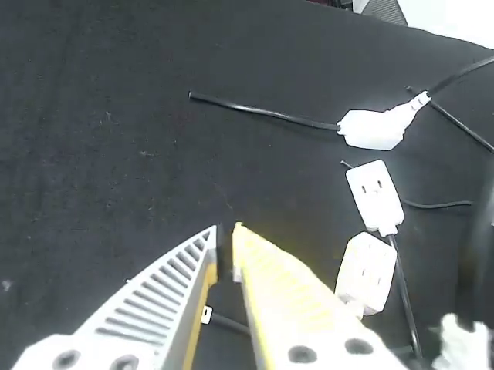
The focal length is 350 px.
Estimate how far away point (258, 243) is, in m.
0.11
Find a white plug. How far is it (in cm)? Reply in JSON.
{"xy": [371, 184], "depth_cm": 26.4}
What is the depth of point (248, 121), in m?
0.30
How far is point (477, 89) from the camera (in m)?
0.40
